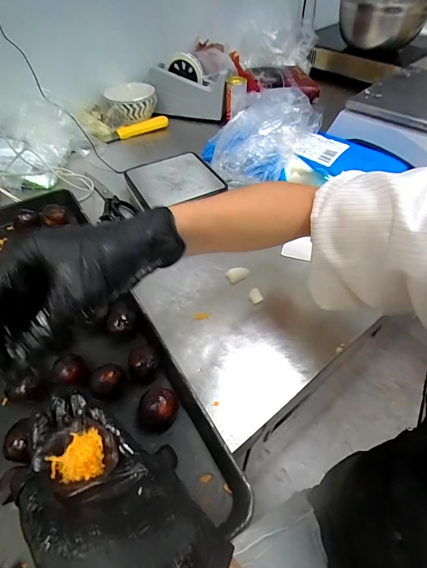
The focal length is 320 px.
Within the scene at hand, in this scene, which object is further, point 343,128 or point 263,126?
point 343,128

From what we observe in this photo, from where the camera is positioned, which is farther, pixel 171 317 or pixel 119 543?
pixel 171 317

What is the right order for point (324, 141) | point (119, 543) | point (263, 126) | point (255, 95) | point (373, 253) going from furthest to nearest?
point (255, 95), point (324, 141), point (263, 126), point (373, 253), point (119, 543)

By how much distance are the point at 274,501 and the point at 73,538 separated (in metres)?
0.94

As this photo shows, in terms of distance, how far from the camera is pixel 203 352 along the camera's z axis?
411 mm

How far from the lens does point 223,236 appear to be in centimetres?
31.6

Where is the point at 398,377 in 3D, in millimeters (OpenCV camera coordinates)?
(683, 345, 1197)

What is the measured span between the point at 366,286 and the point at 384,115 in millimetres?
430

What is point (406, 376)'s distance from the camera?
1207 mm

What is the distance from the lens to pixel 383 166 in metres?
0.63

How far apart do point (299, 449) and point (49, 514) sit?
964mm

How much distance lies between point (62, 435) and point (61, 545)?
0.283 ft

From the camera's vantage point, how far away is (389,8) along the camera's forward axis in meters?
0.76

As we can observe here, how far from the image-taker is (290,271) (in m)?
0.50

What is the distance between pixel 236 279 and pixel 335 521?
34.0cm

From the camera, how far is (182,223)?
0.27 m

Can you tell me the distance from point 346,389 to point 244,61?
1.08 metres

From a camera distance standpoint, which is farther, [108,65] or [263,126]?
[108,65]

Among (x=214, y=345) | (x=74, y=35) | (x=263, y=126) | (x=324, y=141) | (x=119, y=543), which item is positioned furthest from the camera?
(x=74, y=35)

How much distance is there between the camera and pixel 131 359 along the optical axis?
1.267 feet

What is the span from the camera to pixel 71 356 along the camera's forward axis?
379 millimetres

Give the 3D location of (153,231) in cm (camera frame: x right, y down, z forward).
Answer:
(-4.5, -4.0, 24.7)

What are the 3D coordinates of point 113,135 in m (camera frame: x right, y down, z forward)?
(-0.239, -0.356, 0.780)
